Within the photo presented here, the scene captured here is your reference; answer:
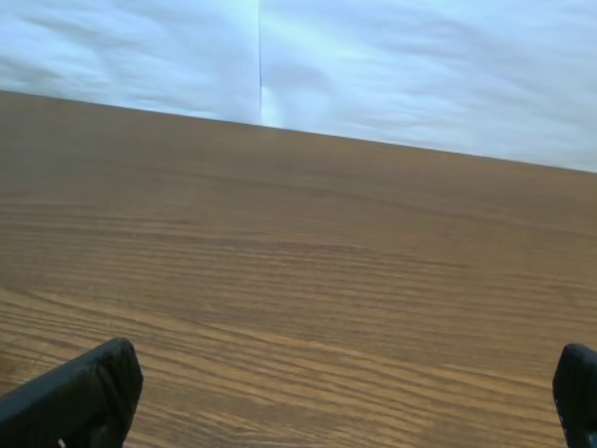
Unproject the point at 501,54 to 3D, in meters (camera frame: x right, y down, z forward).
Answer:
(0.255, -0.213, 0.520)

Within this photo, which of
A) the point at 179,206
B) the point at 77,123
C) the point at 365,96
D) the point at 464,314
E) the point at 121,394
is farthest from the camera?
the point at 77,123

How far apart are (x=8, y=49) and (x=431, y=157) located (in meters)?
0.647

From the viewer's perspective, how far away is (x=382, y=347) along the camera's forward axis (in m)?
0.307

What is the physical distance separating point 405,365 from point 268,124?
45.5 centimetres

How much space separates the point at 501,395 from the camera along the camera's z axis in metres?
0.270

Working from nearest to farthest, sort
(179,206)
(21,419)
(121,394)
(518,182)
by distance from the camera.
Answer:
(21,419) < (121,394) < (179,206) < (518,182)

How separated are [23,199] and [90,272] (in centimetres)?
15.6

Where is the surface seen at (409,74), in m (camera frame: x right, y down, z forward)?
(0.147, -0.198, 0.562)

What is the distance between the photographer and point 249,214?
0.455 m

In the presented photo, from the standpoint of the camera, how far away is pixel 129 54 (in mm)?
653

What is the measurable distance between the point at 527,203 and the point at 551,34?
0.207 m

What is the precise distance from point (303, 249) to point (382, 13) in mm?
326

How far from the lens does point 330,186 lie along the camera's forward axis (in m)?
0.509

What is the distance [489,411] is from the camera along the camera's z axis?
0.261 meters

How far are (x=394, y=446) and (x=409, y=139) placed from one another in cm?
45.6

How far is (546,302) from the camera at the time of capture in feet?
1.134

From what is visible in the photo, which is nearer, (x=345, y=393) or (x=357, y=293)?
(x=345, y=393)

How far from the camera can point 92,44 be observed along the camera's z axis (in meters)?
0.659

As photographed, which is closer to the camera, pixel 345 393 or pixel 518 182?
pixel 345 393

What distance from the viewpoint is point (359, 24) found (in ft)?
1.788

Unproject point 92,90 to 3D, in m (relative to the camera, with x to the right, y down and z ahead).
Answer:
(-0.312, -0.205, 0.701)

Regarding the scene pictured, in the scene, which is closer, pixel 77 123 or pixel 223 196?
pixel 223 196
